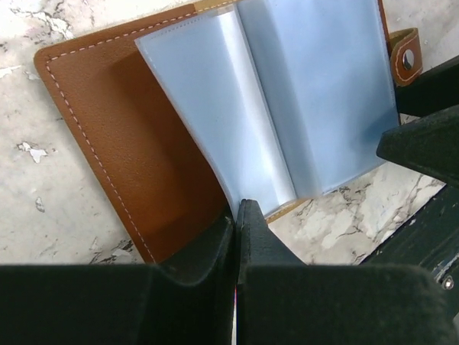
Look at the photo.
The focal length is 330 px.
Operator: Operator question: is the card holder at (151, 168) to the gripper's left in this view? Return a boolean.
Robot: true
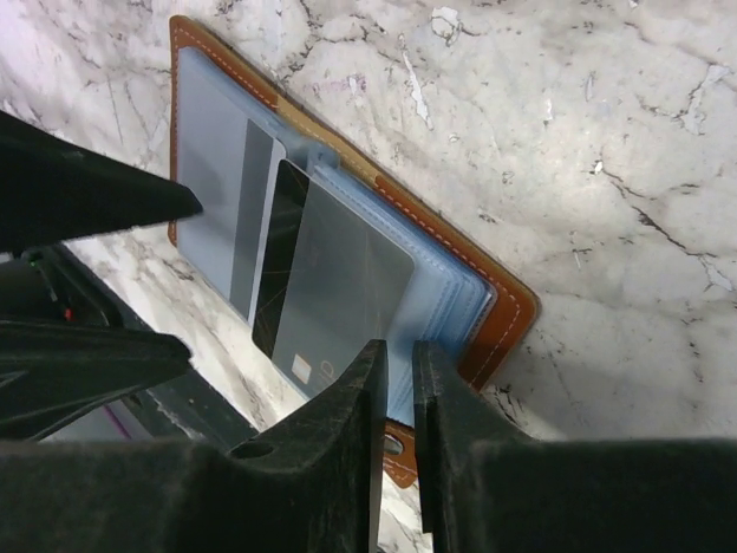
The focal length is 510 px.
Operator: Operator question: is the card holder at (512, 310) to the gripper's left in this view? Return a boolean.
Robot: false
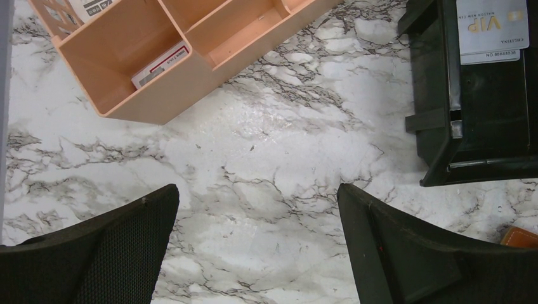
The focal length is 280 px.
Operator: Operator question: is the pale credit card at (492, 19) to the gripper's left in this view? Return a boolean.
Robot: false
